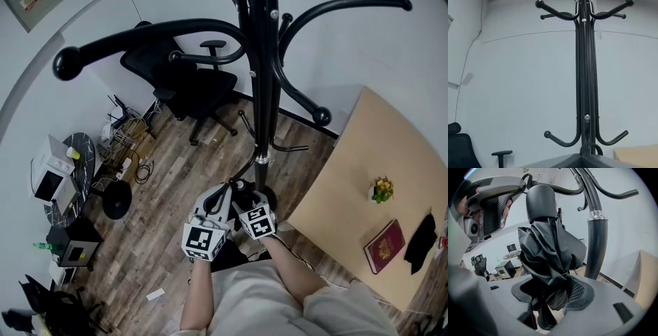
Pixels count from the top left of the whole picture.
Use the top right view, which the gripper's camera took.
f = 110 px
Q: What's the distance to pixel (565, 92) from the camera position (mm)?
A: 1154 millimeters
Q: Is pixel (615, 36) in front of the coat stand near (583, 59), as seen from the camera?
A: Nope
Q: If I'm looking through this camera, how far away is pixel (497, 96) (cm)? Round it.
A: 129 centimeters
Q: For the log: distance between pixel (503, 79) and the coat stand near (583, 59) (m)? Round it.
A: 1.26 meters
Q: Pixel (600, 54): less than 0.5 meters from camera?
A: Nope
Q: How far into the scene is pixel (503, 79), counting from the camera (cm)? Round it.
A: 134 centimeters
